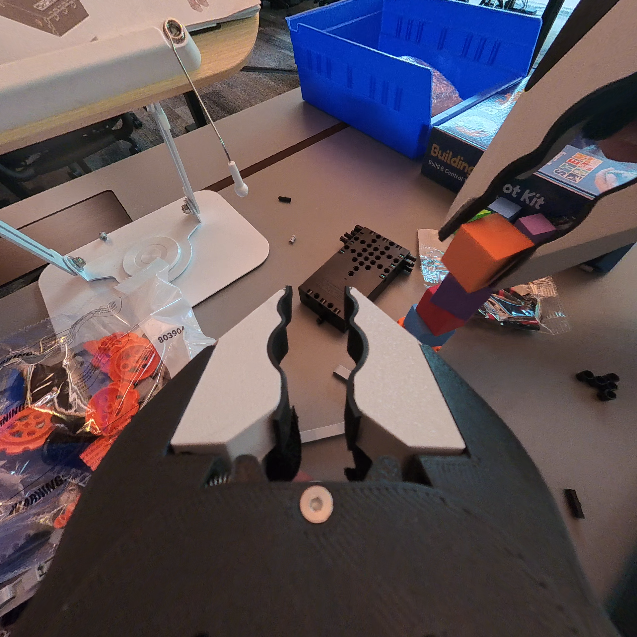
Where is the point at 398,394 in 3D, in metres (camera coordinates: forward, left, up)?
(0.075, -0.022, -0.021)

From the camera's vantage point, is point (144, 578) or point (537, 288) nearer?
point (144, 578)

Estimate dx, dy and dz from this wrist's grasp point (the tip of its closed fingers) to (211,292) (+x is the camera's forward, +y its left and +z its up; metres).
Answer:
(0.126, 0.111, 0.012)

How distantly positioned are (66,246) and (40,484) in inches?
10.90

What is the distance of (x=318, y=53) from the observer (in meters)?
0.391

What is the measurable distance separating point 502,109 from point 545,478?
39.5 cm

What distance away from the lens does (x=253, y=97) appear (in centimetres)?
210.2

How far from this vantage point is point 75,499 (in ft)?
0.589

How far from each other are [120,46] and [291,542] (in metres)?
0.235

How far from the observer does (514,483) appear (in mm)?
56

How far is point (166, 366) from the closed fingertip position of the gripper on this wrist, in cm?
14.2

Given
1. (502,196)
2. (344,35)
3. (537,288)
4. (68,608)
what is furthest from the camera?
(344,35)

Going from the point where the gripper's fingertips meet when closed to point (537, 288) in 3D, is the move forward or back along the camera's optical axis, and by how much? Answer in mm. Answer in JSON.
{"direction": "forward", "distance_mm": 105}

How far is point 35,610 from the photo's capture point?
1.61 inches

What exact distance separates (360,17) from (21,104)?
566 mm

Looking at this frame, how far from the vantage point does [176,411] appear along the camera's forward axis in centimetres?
7.1

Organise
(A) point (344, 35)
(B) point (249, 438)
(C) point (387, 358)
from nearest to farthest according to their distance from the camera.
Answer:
1. (B) point (249, 438)
2. (C) point (387, 358)
3. (A) point (344, 35)

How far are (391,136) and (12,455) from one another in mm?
518

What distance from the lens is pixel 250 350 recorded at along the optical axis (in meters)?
0.091

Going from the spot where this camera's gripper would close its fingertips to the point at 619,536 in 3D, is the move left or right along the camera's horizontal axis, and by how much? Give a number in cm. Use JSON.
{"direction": "right", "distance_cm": 19.1}

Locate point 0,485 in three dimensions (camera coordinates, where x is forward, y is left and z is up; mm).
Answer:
(180, 215, -112)

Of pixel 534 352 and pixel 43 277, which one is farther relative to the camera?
pixel 43 277

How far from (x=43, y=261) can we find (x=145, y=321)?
22.4cm

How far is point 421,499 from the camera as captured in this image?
0.050 metres

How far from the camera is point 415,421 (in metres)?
0.068

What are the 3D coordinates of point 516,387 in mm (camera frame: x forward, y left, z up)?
(218, -161, -56)

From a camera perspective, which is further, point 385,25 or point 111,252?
point 385,25
